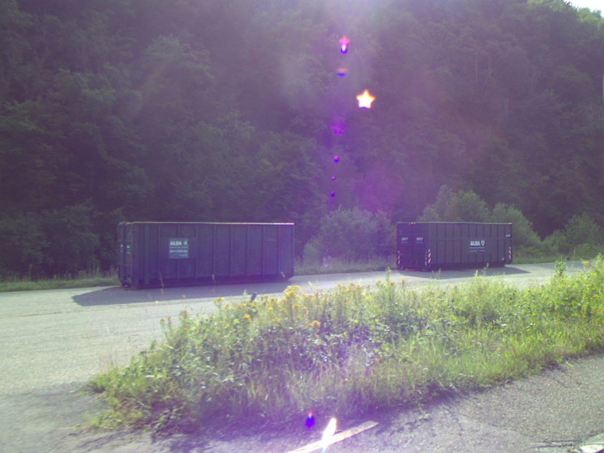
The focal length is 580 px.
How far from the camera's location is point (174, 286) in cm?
2337

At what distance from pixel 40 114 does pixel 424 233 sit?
5391 centimetres

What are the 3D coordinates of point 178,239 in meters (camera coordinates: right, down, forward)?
(-4.87, 0.51, 23.14)

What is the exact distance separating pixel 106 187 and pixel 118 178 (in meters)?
5.47

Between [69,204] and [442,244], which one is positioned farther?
[69,204]

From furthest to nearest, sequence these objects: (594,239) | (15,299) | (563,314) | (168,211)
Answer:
(168,211) > (594,239) > (15,299) > (563,314)

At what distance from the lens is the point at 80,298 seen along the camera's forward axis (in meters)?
19.9

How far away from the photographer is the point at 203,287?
22.9 meters

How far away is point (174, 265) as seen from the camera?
23.1m

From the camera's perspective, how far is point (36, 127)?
6481 centimetres

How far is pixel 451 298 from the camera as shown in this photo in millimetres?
7372

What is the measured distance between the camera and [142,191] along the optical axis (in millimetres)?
72553

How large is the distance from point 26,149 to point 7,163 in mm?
6682

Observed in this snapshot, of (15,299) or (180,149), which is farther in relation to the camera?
(180,149)

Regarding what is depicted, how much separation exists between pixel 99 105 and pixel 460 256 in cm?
5405

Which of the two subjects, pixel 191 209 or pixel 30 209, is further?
pixel 191 209

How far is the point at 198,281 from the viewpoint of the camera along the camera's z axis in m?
24.3

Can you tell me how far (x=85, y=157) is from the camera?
8015 cm

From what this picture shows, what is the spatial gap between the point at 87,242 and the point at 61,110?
790 inches

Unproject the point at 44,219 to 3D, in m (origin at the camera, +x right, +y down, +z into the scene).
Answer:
(-27.13, -0.65, 62.51)

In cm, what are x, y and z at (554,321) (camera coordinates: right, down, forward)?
(311, 112, 699)

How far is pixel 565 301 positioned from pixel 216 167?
243 ft

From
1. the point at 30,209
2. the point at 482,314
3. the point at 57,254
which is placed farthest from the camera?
the point at 30,209
